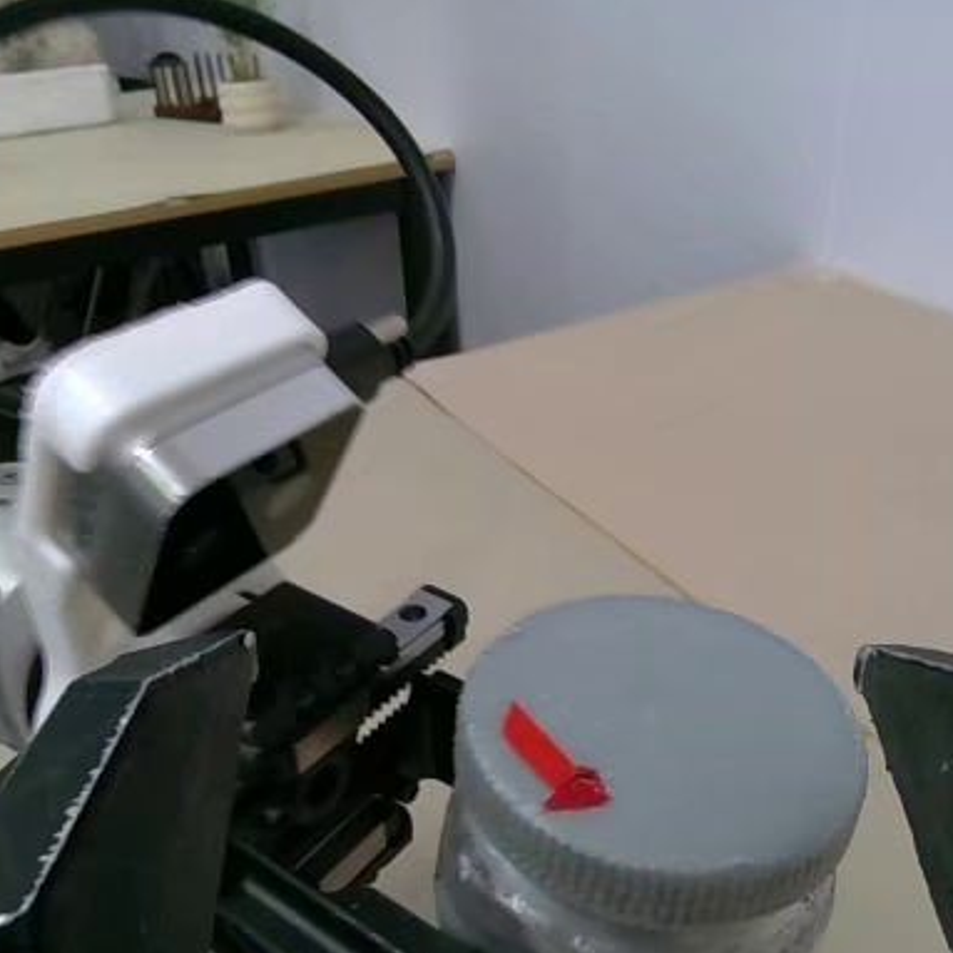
<question>What's the minimum gripper opening that fits around the grey lid?</question>
<answer>approximately 4.6 cm</answer>
<question>What's the camera's distance to the jar?</question>
<answer>approximately 10.2 cm</answer>
